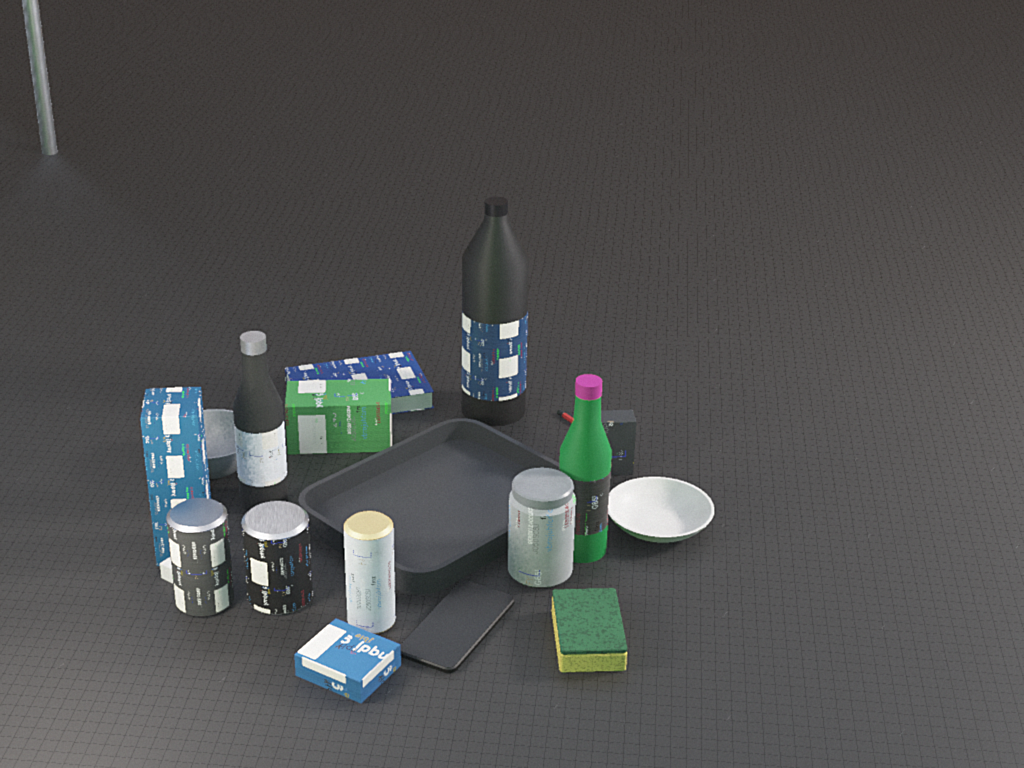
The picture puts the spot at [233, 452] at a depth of 2.00 metres.
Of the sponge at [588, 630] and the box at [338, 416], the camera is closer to the sponge.
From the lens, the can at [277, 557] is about 1.76 metres away.
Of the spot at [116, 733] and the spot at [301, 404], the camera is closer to the spot at [116, 733].
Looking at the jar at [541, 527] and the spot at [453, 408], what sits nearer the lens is the jar at [541, 527].
